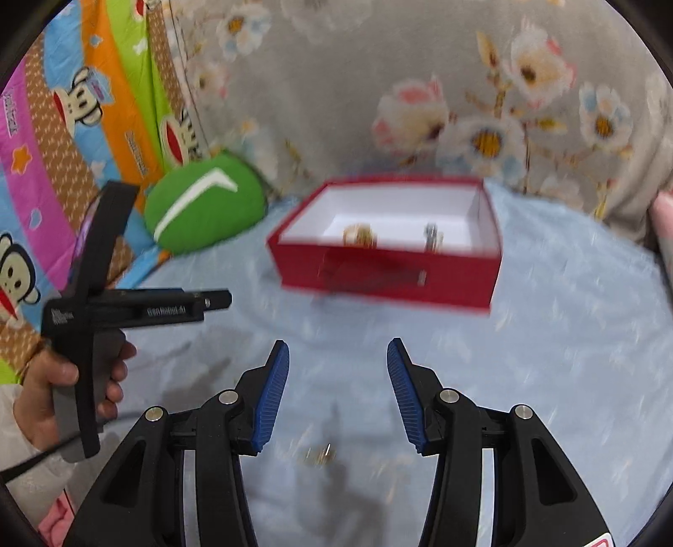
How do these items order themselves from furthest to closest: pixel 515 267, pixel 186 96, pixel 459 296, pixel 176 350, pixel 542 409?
pixel 186 96 → pixel 515 267 → pixel 176 350 → pixel 459 296 → pixel 542 409

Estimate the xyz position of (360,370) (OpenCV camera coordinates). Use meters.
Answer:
(0.024, 0.095, 0.273)

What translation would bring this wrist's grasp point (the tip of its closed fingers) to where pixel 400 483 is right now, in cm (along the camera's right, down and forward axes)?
(5.1, 13.1, 3.7)

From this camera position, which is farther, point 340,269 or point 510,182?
point 510,182

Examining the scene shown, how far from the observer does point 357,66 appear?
0.401 metres

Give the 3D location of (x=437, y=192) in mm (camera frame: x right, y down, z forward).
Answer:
(192, -176, 460)

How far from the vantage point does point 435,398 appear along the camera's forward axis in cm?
7.4

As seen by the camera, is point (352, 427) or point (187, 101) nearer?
point (352, 427)

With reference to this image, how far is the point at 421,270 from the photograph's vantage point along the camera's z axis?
0.305 meters

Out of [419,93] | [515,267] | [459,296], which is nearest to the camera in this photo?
[459,296]

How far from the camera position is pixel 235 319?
0.378 metres

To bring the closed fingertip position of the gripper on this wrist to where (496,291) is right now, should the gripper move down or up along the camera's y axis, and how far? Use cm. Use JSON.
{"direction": "up", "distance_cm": 2.4}

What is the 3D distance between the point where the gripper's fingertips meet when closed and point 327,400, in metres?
0.146

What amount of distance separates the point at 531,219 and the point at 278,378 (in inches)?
20.59

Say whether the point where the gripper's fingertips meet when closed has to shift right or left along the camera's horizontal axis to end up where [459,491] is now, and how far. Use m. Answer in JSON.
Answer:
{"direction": "right", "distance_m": 0.027}

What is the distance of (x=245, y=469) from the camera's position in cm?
19.1

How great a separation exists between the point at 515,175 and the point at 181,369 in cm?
74.1

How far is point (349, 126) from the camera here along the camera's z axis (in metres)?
0.524

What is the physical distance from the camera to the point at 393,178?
477 mm

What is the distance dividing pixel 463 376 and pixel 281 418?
19.4 cm

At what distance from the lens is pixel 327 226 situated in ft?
1.813

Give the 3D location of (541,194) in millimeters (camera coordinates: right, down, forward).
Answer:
(482, -209, 451)

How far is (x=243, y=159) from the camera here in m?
0.669

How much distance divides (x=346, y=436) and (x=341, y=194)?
469 millimetres

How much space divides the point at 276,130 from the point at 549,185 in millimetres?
682

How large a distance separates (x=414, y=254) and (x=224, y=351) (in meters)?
0.276
